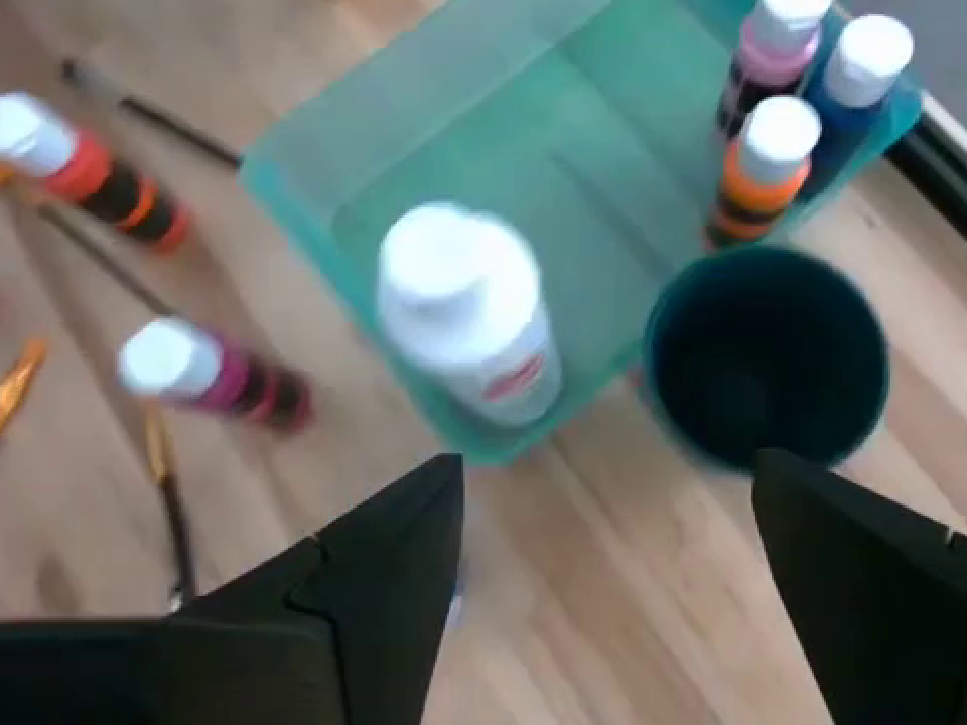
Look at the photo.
Operator: Would a small move of the gripper to the camera's right take it farther from the orange-banded bottle @ (768, 154)?
Robot: No.
Operator: Which vertical rule-of-thirds line is the small blue bottle @ (849, 93) farther from: right or left?
Robot: Left.
Operator: Turning the photo 90 degrees so its right edge becomes the bottom, would the orange-banded bottle @ (768, 154) be below or above the gripper?
Robot: Below.
